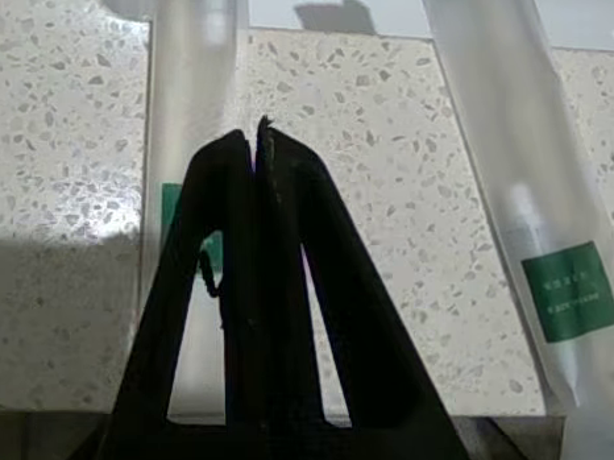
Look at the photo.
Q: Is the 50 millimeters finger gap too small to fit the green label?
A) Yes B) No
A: B
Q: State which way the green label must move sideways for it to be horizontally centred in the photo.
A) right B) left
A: B
